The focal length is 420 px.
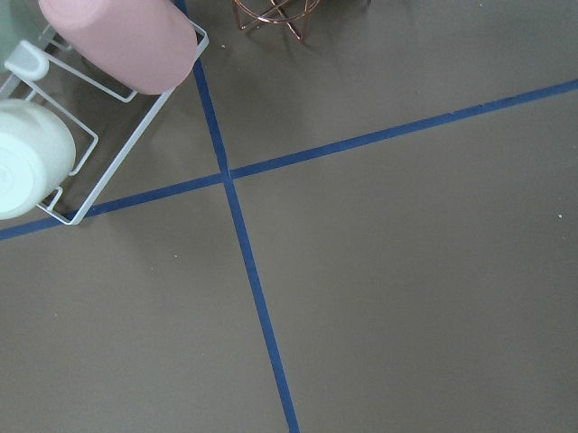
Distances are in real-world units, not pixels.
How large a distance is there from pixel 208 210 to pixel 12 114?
0.590 feet

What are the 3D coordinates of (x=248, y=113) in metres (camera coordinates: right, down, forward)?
(-0.039, -0.102, 0.404)

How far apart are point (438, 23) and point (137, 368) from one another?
1.454 feet

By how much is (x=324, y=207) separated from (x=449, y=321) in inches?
6.50

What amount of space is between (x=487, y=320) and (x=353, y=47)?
0.976ft

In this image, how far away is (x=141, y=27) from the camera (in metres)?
0.272

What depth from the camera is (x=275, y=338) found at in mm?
401

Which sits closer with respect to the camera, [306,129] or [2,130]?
[2,130]

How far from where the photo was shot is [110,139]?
396 millimetres

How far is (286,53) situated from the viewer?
40.7 cm

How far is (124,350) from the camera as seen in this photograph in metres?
0.395

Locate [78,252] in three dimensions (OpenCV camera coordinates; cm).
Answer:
(-19.9, 3.1, 39.5)

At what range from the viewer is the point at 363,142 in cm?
40.9

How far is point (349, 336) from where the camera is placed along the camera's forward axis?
404 mm

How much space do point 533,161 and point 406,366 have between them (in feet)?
0.782

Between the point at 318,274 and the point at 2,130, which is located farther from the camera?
the point at 318,274

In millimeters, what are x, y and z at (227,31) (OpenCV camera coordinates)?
(-60, -181, 404)

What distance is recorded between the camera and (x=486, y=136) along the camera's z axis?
1.359 ft

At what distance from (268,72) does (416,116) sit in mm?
150

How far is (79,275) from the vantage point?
15.54 inches

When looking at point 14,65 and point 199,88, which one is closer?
point 14,65
